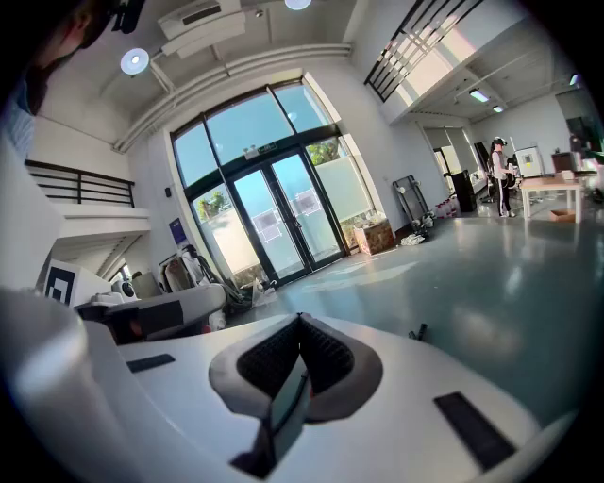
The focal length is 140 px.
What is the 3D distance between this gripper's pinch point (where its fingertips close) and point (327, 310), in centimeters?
158.2

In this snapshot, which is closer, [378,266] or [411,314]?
[411,314]

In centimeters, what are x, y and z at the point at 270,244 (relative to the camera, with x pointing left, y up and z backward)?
(58.2, 1.1, -268.3)

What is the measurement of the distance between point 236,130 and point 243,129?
0.163 m

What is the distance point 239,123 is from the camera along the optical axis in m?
2.317

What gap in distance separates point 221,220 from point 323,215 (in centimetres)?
200.3

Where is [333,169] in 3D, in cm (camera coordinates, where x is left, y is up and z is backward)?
(-66.4, 155.1, -266.9)

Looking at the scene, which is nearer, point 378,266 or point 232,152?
point 378,266

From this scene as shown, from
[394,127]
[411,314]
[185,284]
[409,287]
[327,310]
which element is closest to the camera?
[411,314]

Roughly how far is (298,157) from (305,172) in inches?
13.54

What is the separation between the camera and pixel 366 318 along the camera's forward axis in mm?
1141

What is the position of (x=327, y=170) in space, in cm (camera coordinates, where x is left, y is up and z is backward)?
(-54.4, 151.7, -266.0)

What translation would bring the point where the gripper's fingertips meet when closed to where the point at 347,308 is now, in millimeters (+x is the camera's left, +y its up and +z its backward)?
(-500, -607, -1290)

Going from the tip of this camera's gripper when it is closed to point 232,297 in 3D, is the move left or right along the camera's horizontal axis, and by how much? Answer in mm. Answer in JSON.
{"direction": "left", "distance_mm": 1159}

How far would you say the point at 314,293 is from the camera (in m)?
1.989

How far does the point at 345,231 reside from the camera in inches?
112.23

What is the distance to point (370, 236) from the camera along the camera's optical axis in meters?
2.349

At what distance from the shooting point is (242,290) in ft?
9.030

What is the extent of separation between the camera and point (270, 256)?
2.709 metres

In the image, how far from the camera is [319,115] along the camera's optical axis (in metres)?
2.511

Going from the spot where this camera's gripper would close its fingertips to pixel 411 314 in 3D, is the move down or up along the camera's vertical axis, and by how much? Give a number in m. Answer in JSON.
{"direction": "down", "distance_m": 0.506}

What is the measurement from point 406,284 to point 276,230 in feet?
7.200

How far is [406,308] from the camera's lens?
100.8 centimetres

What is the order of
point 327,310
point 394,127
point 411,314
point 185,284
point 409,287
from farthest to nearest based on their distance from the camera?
point 394,127
point 185,284
point 327,310
point 409,287
point 411,314

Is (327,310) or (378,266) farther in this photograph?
(378,266)

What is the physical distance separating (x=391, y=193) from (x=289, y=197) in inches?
80.11

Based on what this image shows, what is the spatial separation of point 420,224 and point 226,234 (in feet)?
12.338
